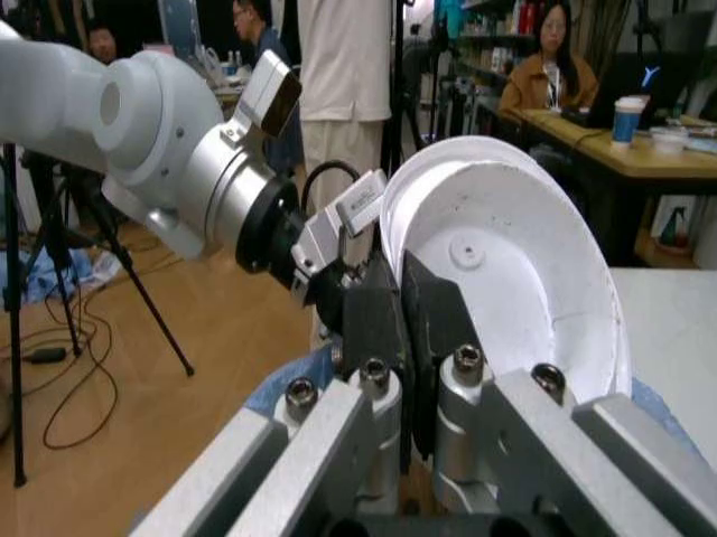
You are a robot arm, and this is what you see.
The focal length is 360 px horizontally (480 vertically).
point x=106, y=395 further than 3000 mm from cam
No
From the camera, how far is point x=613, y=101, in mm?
About 1495 mm
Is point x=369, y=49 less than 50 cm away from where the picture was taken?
No
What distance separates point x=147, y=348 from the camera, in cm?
About 178 cm
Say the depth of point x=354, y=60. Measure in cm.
About 106 cm
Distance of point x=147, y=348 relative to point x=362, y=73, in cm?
About 146 cm
